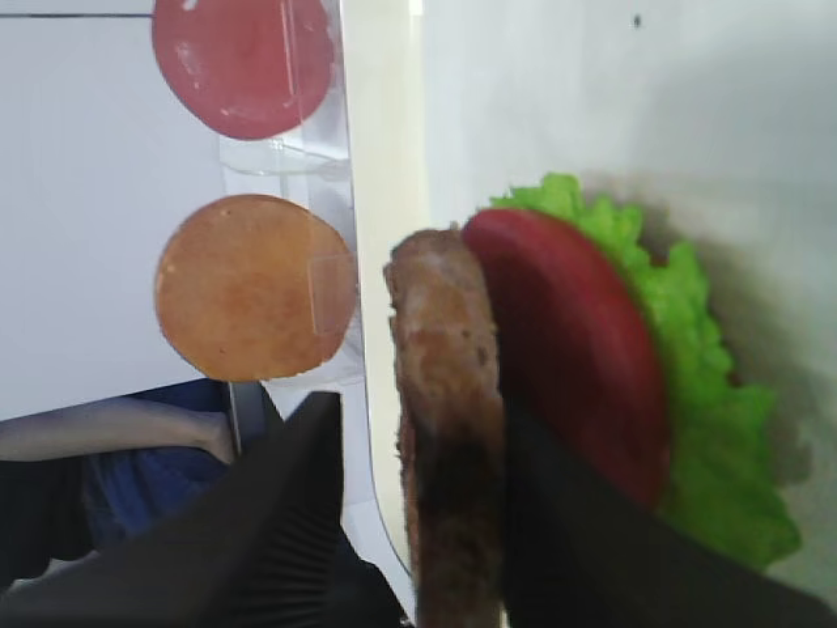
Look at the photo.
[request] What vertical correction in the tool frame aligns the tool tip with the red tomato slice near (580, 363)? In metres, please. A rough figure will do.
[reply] 0.01 metres up.
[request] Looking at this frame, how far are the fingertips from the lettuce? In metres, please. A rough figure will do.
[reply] Approximately 0.05 metres.
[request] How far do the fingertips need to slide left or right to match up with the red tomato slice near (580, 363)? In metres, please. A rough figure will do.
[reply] 0.03 metres to the right.
